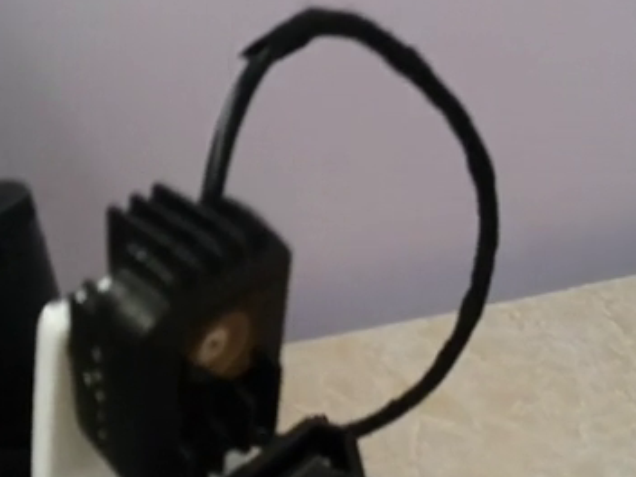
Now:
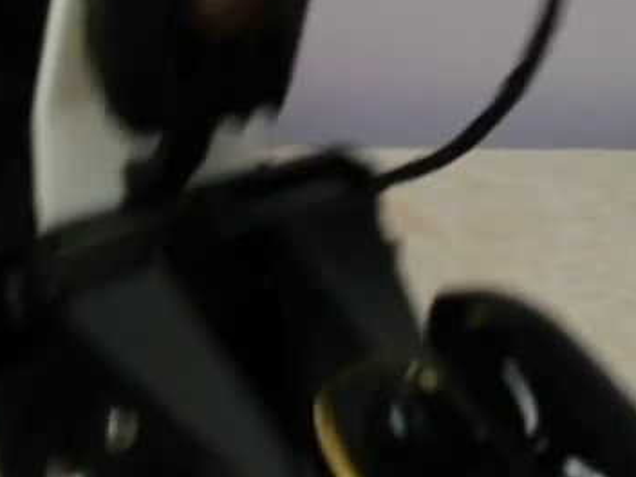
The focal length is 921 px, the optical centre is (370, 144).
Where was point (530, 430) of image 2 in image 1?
out of view
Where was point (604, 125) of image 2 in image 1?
[605, 252]
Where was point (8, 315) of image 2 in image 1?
out of view
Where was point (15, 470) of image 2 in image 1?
moved
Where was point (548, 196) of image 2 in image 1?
[561, 342]
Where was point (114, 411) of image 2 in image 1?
out of view
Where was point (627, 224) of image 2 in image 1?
out of view
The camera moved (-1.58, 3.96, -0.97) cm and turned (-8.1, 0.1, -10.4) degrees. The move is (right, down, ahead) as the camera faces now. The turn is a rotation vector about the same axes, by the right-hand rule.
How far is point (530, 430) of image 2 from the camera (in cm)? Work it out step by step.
In image 1: out of view, so can't triangulate
Estimated depth ~ 12.3 cm
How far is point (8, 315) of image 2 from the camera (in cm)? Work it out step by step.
In image 1: out of view, so can't triangulate
Estimated depth ~ 16.8 cm
